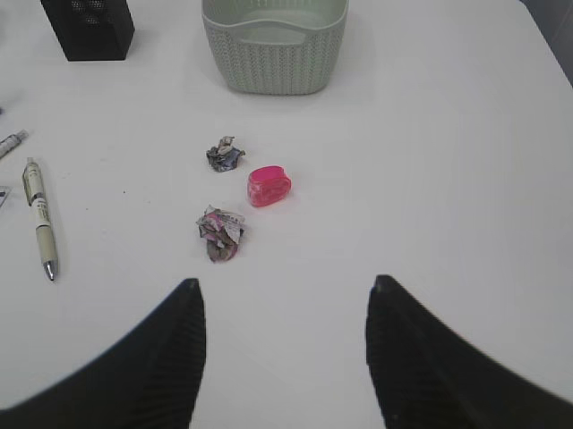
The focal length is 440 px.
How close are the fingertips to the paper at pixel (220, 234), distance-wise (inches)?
Approximately 9.8 inches
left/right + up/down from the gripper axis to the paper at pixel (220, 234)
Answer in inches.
Left: 1.9 inches, down: 4.1 inches
